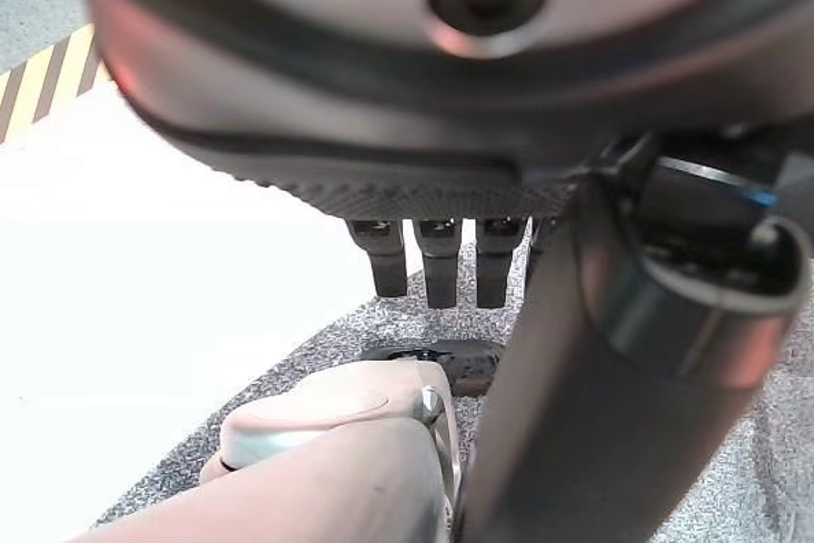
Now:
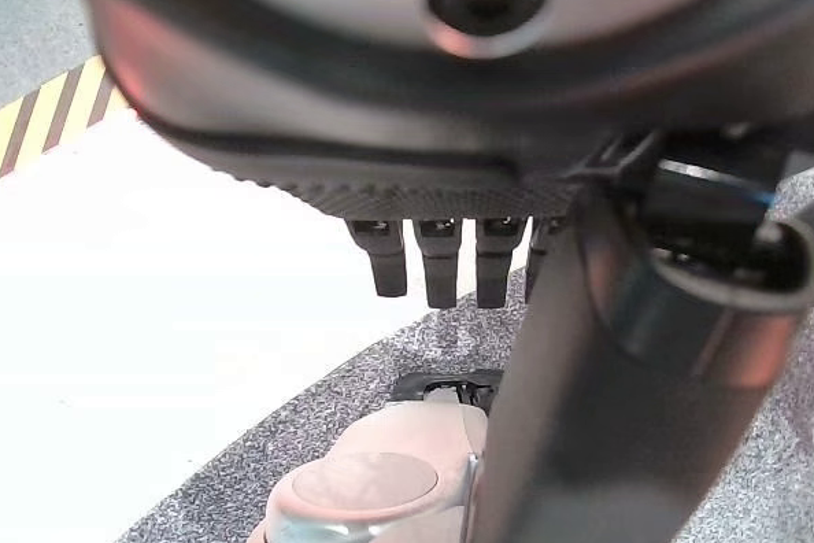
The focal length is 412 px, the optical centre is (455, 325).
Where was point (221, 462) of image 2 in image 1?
[186, 447]
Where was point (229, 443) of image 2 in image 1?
[194, 429]
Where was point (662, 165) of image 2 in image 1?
on the gripper
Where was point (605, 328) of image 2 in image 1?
on the gripper
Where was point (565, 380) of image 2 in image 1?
on the gripper
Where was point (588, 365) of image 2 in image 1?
on the gripper
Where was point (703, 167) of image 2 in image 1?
on the gripper
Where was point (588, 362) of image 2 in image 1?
on the gripper
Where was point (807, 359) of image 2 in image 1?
hidden
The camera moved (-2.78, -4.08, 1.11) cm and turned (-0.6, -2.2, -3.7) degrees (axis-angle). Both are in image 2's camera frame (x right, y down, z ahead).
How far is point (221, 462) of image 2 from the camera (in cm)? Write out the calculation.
Same point in image 1: (186, 447)
Lens distortion: small
Corrected for the turn = (186, 447) rotated by (0.6, 2.2, 3.7) degrees = (202, 423)
Shift in y = 423 − 462 = -39 px
Pixels from centre = 423 − 325 = 98 px
Depth = (focal length × move down − pixels from centre × move ahead) ÷ shift = (412 × (-4.08) − 98 × 1.11) ÷ (-39) = (-1680.96 − 108.78) ÷ (-39) = -1789.74 ÷ (-39) = 45.9 cm
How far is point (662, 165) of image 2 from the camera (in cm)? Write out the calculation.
Same point in image 1: it moves with the camera, so can't triangulate
Depth ≈ 5.2 cm
